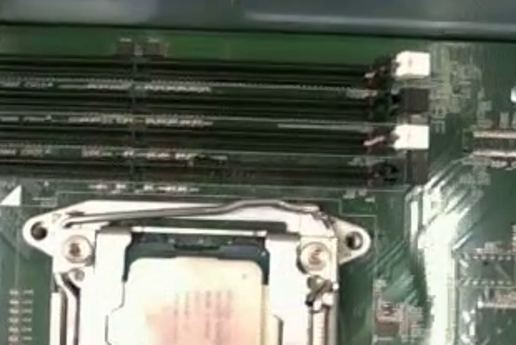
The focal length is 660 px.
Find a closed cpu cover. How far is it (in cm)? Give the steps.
Location: (72, 322)
Edges: (54, 328), (335, 333)
Size in the image = √((335 - 54)² + (333 - 328)²) = 281 px
Real size ≈ 8.1 cm
Distance from the camera = focal length × real size / size in the image = 660 × 8.1 / 281 = 19.0 cm
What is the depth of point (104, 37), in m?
0.200
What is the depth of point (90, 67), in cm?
19.7
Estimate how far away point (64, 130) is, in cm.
19.6
